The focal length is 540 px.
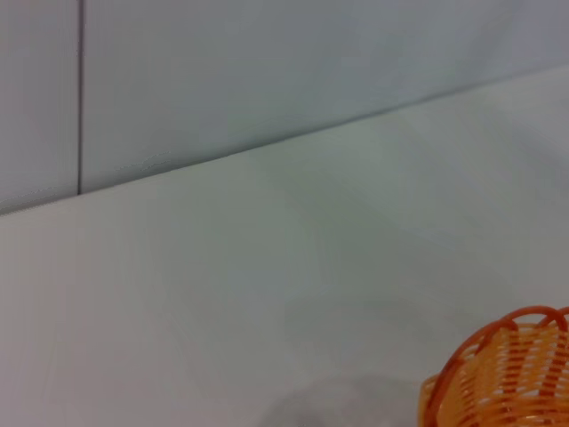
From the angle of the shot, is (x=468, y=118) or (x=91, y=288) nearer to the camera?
(x=91, y=288)

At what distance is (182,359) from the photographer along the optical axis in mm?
323

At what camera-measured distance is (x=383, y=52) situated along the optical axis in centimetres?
48.1

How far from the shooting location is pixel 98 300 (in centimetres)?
33.4

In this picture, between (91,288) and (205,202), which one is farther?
(205,202)

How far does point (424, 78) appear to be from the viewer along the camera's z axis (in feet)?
1.851

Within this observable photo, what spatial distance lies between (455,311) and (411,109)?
0.860ft

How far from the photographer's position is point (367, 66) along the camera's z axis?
48.4cm

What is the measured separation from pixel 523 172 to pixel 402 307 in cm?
26.7

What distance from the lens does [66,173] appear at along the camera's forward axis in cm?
37.2

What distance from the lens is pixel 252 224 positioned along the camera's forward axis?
41.4 centimetres

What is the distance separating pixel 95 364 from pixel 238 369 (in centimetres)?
8.2

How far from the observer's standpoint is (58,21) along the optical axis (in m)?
0.283

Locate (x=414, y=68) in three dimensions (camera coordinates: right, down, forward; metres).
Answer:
(0.134, -0.145, 0.535)

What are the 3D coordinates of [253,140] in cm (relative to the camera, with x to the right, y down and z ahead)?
(-2.2, -6.6, 47.3)

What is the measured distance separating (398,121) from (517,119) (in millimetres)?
179

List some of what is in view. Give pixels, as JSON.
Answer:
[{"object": "basket", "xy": [508, 373]}]

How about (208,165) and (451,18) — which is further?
(451,18)
